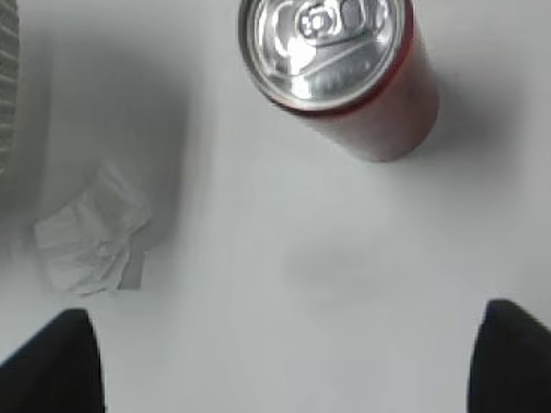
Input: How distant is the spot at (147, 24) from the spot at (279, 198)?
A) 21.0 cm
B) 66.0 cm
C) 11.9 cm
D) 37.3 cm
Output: C
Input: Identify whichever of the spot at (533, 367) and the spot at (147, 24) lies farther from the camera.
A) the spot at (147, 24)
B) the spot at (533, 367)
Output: A
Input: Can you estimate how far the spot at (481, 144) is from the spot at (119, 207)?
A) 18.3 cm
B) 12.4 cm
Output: A
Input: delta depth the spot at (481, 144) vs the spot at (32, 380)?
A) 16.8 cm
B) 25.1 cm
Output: B
